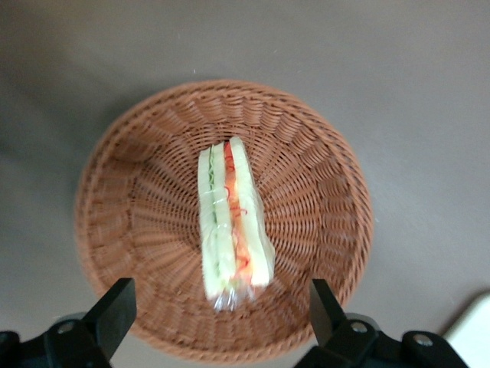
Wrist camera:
Q: Right or left: which way to slide the gripper toward the basket seen at column 107, row 199?
A: Left.
Q: Along the gripper's forward direction, how far do the fingertips have left to the basket seen at column 107, row 199?
A: 14.6 centimeters.
Q: How far ahead, along the approach direction, is the sandwich seen at column 230, row 222 from the gripper fingers?
A: 8.2 centimeters.
Q: Up or down from the gripper's aim in the wrist cam: how far to the sandwich seen at column 230, row 222?
A: 1.1 centimeters up.
